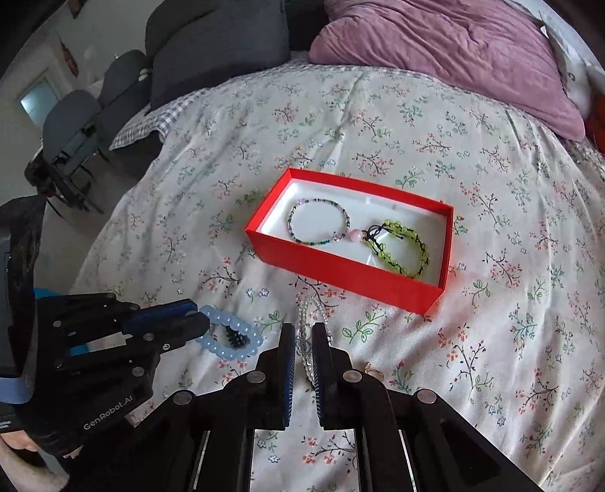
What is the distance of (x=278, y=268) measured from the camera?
25.5 cm

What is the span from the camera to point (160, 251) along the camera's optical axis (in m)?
0.302

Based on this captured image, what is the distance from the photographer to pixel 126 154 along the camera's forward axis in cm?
82.0

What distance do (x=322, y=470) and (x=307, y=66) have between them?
0.816m

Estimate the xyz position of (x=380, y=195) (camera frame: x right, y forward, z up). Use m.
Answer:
(0.078, 0.230, 0.052)

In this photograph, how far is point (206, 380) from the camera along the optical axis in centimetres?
19.7

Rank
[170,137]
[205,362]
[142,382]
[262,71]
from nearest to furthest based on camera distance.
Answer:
[142,382], [205,362], [170,137], [262,71]

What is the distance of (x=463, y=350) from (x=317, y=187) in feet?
0.722

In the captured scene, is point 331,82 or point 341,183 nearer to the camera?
point 341,183

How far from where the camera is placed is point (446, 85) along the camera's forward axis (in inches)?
16.26

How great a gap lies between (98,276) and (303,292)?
0.391m

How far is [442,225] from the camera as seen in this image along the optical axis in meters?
0.201

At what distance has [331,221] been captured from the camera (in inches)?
9.17

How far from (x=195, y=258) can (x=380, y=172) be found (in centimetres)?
26.4

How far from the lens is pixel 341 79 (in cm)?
41.0

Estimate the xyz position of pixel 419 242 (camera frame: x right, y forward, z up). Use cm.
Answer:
(10.6, 20.1, 0.5)

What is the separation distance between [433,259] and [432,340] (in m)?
0.074

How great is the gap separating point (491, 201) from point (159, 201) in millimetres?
537

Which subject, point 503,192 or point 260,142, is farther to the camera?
point 260,142

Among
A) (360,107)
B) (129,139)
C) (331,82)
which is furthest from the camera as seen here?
(129,139)

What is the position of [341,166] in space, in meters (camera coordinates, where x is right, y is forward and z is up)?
(0.053, 0.320, 0.111)

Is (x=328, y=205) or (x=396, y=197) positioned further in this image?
(x=328, y=205)

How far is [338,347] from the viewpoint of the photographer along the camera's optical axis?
0.200 metres
